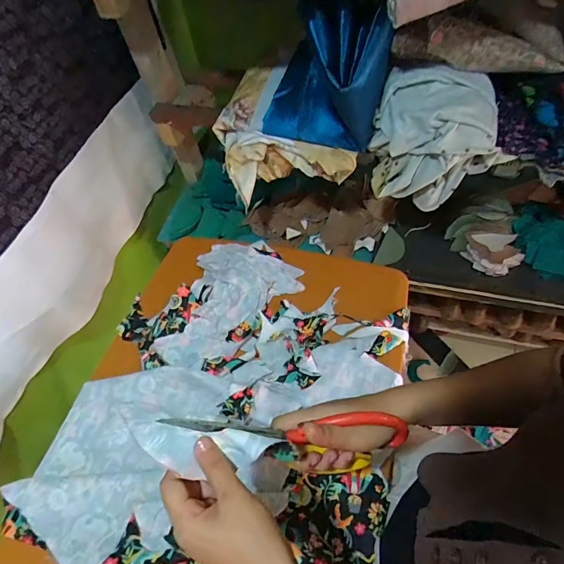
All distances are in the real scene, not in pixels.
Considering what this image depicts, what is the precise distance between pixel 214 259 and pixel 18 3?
0.48 meters

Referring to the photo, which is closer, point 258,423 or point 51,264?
point 258,423

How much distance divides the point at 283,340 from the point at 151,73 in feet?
2.05

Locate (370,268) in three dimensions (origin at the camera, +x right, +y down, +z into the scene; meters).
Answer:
(0.164, -0.024, 0.722)

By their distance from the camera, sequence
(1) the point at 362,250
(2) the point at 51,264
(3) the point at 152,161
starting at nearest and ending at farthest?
(2) the point at 51,264 → (1) the point at 362,250 → (3) the point at 152,161

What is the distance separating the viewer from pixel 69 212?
78.2cm

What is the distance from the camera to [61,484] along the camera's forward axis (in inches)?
21.71

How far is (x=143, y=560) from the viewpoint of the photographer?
482 millimetres

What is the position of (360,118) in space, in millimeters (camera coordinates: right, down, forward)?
(120, -249, 603)

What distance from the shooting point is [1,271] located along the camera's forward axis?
0.71 metres

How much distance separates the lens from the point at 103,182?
843mm

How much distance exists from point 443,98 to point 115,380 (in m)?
0.65

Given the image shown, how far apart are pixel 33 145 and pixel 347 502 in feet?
2.39

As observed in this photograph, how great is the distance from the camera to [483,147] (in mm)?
581

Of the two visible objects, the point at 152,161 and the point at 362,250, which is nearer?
the point at 362,250

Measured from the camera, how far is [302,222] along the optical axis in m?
0.90

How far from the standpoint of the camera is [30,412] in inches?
31.28

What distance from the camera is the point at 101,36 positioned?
75.6cm

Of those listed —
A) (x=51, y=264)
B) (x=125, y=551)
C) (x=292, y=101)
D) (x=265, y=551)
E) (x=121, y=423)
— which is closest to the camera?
(x=265, y=551)

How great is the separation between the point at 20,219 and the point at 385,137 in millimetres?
600

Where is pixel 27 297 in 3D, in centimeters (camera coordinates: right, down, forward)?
(-46.6, 2.9, 74.3)

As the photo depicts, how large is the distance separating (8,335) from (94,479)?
0.35 meters

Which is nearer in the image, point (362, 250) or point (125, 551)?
point (125, 551)
